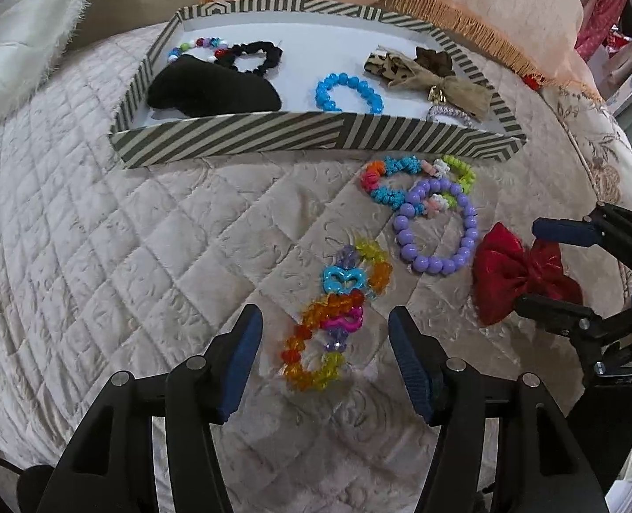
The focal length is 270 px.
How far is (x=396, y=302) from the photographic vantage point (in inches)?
5.53

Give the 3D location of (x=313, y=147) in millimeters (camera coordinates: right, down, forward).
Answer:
(-2, -71, 168)

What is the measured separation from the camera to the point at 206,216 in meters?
0.144

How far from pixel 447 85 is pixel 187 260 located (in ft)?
0.841

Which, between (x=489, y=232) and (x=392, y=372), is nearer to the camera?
(x=392, y=372)

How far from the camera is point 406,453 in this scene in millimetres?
111

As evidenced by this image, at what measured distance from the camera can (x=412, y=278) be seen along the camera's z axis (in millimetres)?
147

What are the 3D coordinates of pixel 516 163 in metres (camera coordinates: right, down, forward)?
(0.207, -0.095, 0.212)

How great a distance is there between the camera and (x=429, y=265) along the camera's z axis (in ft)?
0.477

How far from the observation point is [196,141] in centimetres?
14.0

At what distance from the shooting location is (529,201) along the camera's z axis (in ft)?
0.640

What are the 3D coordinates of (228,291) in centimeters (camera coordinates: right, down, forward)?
(-4.4, 1.8, 13.1)

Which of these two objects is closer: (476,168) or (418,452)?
(418,452)

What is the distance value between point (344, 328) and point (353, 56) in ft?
0.844

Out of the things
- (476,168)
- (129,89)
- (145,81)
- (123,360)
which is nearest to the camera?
(123,360)

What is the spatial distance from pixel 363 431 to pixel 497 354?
0.318ft

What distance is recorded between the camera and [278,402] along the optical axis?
0.115m

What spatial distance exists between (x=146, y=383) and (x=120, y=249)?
0.095 metres

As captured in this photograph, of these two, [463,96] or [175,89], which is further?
[463,96]

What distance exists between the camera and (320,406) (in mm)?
116

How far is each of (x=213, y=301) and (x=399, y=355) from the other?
3.57 inches

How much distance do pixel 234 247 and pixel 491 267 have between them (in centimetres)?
15.1

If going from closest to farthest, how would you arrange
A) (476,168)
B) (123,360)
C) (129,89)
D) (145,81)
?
(123,360) < (129,89) < (145,81) < (476,168)
